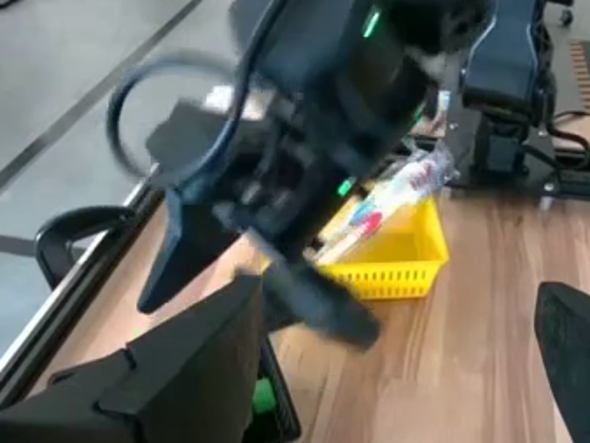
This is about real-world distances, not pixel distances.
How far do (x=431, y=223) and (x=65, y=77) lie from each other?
107.80 inches

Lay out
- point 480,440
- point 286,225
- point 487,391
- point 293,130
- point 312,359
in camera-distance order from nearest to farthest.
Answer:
point 293,130, point 286,225, point 480,440, point 487,391, point 312,359

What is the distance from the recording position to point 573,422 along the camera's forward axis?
0.09m

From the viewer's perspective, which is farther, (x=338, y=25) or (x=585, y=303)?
(x=338, y=25)

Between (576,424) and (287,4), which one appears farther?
(287,4)

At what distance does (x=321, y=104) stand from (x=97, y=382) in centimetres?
21.3

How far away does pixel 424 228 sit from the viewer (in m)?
0.52

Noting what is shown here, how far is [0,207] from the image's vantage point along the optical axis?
6.897 ft

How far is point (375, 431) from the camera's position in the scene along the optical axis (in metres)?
0.42

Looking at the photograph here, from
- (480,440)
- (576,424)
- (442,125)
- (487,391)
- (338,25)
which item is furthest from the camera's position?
(442,125)

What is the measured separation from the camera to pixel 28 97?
273.7cm

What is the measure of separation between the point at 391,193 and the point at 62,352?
0.32 m

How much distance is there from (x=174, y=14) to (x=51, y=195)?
1.68 m

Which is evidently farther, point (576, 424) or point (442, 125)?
point (442, 125)

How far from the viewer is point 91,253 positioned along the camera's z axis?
56.9cm

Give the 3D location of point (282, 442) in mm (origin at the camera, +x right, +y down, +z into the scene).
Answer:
(-7, 142, 369)

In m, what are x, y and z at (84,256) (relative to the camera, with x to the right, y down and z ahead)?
(-0.200, 0.034, 0.567)

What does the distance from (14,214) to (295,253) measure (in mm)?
2015

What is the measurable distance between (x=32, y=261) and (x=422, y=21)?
183.0 cm

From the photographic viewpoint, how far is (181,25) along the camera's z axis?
3.25 m

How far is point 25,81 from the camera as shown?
2.87m

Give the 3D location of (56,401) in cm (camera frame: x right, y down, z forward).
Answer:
(-2.6, 2.0, 6.5)

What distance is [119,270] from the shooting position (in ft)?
1.88
